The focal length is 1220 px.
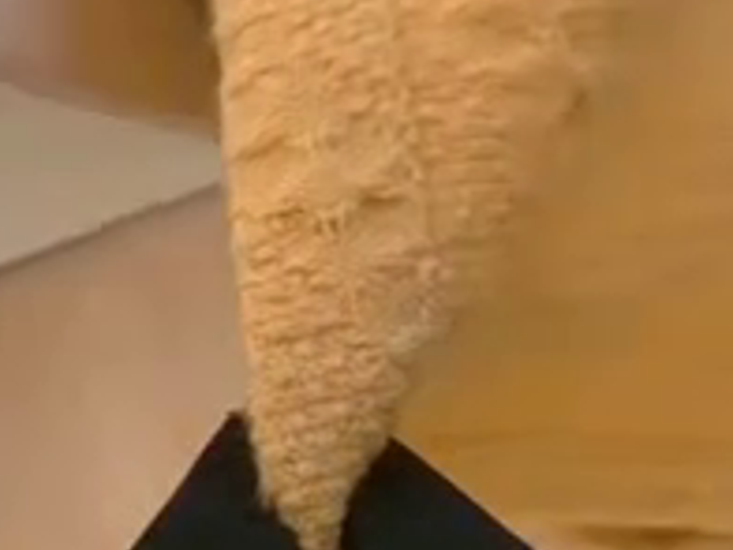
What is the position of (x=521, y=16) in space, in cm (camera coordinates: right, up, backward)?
(1.3, 2.3, -11.0)

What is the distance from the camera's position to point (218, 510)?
3.15 inches

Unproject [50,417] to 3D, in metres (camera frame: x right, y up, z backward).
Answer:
(-0.079, -0.035, -0.294)

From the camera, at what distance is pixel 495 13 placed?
0.11m

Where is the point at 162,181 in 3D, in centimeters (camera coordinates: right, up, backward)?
(-4.5, 2.0, -26.0)

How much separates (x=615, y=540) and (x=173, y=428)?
0.346 feet

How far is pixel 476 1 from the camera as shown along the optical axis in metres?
0.11

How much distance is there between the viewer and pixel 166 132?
0.725 ft

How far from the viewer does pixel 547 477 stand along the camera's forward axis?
0.22 m

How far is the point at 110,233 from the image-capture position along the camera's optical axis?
29.1cm

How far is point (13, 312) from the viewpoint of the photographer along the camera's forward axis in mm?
302

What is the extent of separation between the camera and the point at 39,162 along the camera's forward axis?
0.711ft

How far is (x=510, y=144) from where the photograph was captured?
4.25 inches
